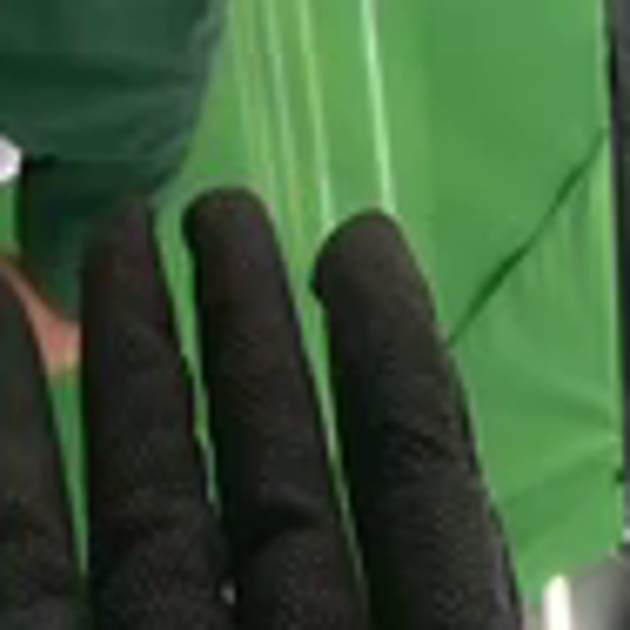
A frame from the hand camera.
> Is the spot at pixel <546, 532> less than 2.1 meters out from the lens?
yes
> Give me the range from the camera to the spot at pixel <573, 284>.
around 1.59 meters
> Give the 3D distance separating the spot at pixel <137, 30> and the spot at pixel <546, 532>.
around 1.18 meters
> Which sits in front relative to the camera, the spot at pixel <579, 345> or the spot at pixel <137, 30>?
the spot at pixel <137, 30>
